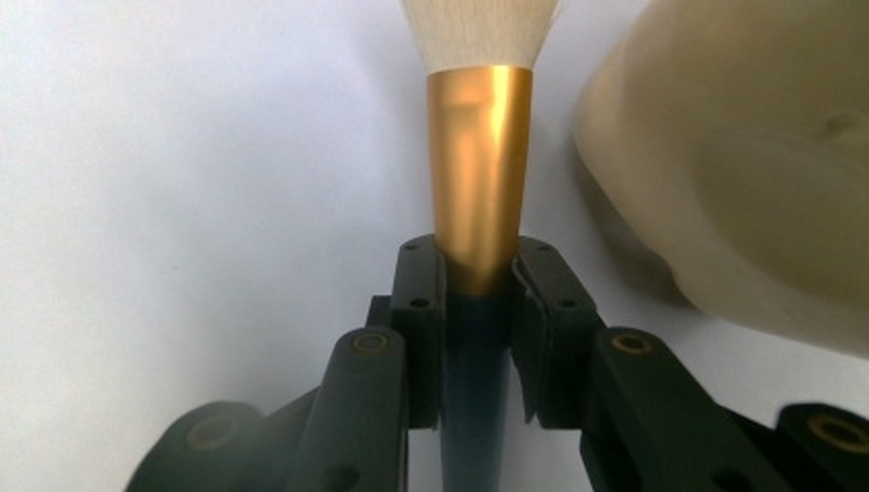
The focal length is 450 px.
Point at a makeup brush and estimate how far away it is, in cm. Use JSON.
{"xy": [480, 35], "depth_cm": 7.1}
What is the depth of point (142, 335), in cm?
13.2
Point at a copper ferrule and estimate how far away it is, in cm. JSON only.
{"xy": [478, 95], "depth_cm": 7.4}
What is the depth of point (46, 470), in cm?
13.2
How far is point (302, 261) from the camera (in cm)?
13.2
